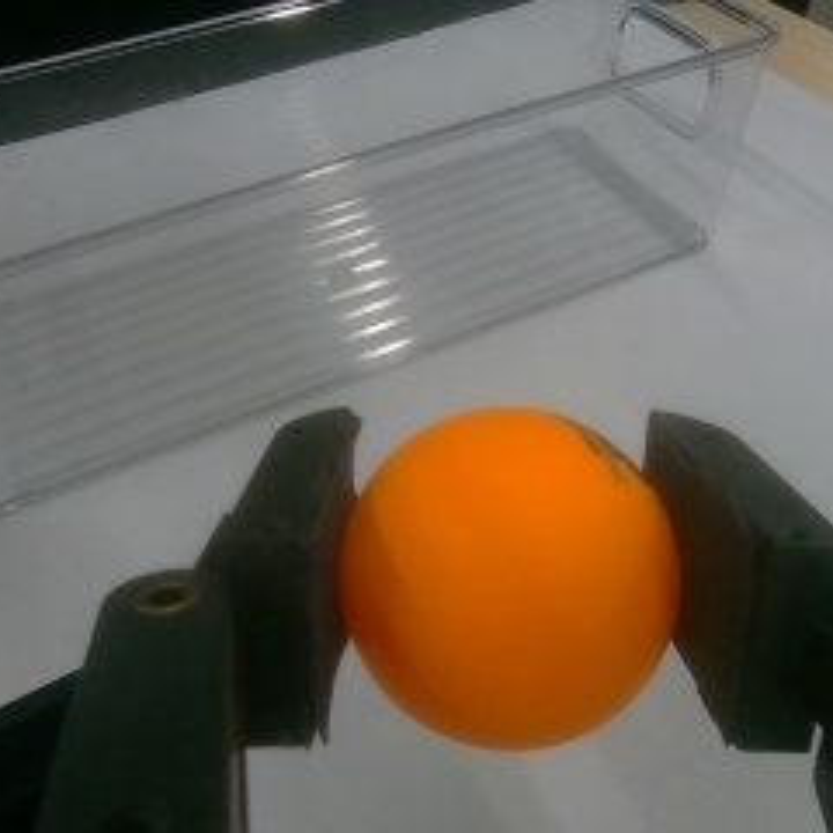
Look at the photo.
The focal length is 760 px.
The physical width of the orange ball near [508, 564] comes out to 1.4 in.
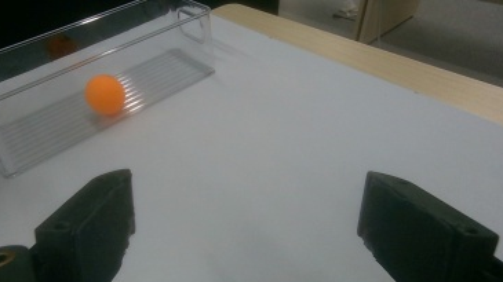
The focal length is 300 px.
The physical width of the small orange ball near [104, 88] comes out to 1.5 in.
